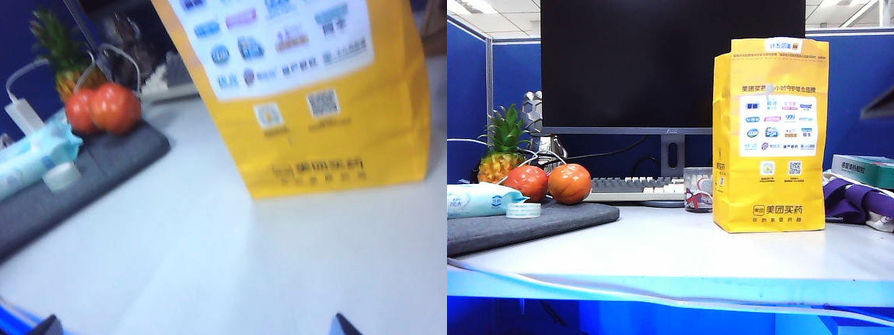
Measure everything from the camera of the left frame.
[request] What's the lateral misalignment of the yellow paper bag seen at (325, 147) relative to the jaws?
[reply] It comes to 8.1 cm to the right.
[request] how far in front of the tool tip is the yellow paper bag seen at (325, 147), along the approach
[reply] It's 19.0 cm.
